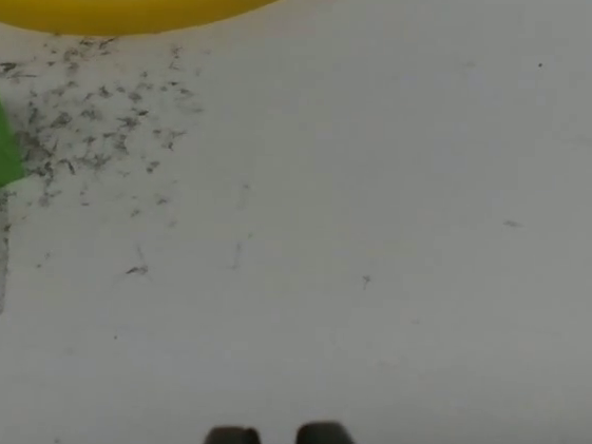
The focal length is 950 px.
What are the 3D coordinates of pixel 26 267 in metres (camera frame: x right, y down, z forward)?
(-0.089, 0.015, 0.310)

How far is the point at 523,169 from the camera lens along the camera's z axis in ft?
1.102

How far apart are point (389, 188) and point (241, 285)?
2.61 inches

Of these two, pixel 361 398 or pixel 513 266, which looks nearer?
pixel 361 398

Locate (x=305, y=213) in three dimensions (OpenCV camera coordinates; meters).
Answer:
(0.003, -0.003, 0.324)

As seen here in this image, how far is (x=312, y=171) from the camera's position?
1.117ft

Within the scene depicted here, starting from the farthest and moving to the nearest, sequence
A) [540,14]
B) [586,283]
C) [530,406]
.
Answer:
[540,14], [586,283], [530,406]

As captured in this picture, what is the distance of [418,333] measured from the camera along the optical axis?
28.3cm

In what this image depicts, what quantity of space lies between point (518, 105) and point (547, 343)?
11.5 cm

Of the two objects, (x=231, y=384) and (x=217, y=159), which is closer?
(x=231, y=384)

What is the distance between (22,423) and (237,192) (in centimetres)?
11.2

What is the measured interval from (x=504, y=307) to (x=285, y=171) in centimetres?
9.4

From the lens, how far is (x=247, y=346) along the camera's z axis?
0.924 feet

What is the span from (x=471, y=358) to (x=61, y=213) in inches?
5.83

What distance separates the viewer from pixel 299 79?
38.3cm

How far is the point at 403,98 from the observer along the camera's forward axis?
0.371 m

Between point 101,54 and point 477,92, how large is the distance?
6.14 inches

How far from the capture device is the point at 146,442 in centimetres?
25.8

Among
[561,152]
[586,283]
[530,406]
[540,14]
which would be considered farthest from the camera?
[540,14]

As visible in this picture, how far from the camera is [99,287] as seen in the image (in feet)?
0.991

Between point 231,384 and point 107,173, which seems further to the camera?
point 107,173

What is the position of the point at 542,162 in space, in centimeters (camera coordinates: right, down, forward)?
(8.5, -2.0, 33.7)

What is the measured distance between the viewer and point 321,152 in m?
0.348
